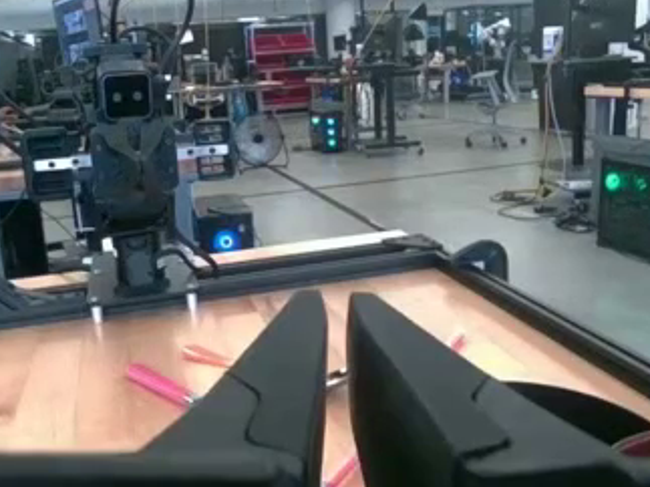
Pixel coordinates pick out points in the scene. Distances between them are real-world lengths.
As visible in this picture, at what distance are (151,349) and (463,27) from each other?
459.8 cm

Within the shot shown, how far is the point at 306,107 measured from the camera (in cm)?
459.0

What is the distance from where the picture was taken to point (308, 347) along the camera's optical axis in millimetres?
82

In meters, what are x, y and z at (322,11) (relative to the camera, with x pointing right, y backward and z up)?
(-0.024, -4.483, 1.622)

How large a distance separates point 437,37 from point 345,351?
14.691 ft

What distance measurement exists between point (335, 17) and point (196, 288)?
4.129 m

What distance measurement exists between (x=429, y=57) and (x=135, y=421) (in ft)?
14.959

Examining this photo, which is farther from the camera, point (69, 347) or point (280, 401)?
point (69, 347)

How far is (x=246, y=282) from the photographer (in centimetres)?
75.5

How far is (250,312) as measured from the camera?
2.290ft

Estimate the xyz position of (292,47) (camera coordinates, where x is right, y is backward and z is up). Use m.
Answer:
(-0.232, -4.436, 1.356)

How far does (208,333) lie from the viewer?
657mm

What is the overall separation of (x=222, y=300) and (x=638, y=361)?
16.24 inches

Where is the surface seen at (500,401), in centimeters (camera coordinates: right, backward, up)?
(1.8, -7.0, -1.6)

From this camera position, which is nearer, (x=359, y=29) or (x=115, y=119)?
(x=115, y=119)

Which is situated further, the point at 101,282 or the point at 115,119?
the point at 101,282

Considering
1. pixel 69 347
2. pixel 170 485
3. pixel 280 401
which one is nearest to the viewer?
pixel 170 485

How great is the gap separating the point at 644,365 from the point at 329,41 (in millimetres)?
4304

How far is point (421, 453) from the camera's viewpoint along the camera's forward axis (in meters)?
0.070

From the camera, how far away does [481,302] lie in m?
0.706

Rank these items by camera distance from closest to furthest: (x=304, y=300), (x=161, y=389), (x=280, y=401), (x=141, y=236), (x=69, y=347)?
(x=280, y=401)
(x=304, y=300)
(x=161, y=389)
(x=69, y=347)
(x=141, y=236)

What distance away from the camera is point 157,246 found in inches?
28.86

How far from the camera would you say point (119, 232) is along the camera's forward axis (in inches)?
27.53
